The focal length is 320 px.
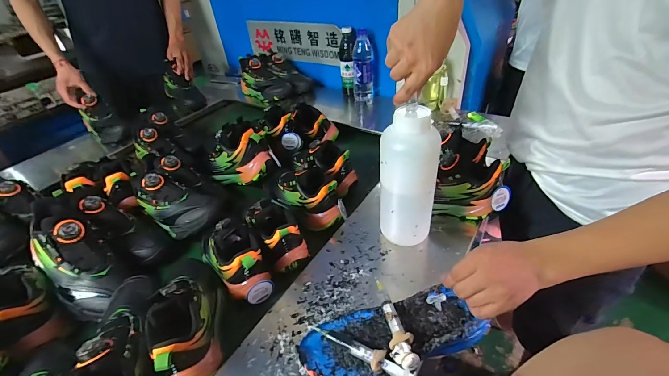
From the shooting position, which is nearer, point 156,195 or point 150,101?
point 156,195

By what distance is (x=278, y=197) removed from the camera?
72.3cm

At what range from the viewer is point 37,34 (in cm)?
95.2

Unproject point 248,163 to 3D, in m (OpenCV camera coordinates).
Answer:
(-0.203, -0.058, 0.755)

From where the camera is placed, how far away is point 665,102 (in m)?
0.41

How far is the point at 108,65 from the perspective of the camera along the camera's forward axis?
115.2 centimetres

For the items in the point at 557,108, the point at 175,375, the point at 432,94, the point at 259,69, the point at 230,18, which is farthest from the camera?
the point at 230,18

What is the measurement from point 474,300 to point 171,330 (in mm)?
395

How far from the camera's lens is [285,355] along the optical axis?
1.488 feet

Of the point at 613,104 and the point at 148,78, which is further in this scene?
the point at 148,78

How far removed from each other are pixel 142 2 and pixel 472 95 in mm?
1151

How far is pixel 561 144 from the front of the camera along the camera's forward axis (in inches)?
21.00

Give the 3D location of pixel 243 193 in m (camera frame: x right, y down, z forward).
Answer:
(-0.240, 0.015, 0.835)

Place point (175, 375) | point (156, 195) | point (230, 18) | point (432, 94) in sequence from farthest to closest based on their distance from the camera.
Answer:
1. point (230, 18)
2. point (432, 94)
3. point (156, 195)
4. point (175, 375)

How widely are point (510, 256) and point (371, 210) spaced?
12.57 inches

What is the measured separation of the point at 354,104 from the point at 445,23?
0.75m

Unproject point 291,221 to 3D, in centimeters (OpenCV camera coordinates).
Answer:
(-8.2, 6.5, 60.8)

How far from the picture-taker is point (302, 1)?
1096 mm

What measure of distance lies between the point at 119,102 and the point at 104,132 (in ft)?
0.84

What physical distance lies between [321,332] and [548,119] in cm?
50.0

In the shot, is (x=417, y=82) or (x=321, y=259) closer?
(x=417, y=82)

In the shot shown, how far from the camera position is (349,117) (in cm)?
118.7

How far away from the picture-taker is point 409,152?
1.555 ft
